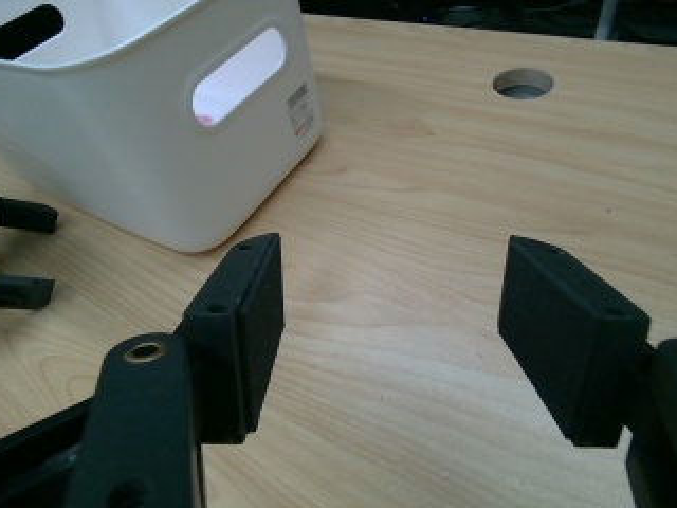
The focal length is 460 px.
The spot at pixel (532,409) or the spot at pixel (578,77), which one's closer?
spot at pixel (532,409)
the depth at the spot at pixel (7,189)? [millimetres] Number only.
435
What's the z-distance of the spot at pixel (273,43) from the camera? [millimetres] Number only.
362
Using depth, how far is the spot at pixel (66,210) from the spot at pixel (532,409)? [millimetres] Number only.
385
What is the range offset of the spot at pixel (66,210) behind the spot at pixel (312,322)? [millimetres] Number only.
121
i need the depth for the spot at pixel (85,136)
[millimetres] Number only.
249
distance from the spot at pixel (85,136) to the spot at pixel (273,43)? [millimetres] Number only.
174
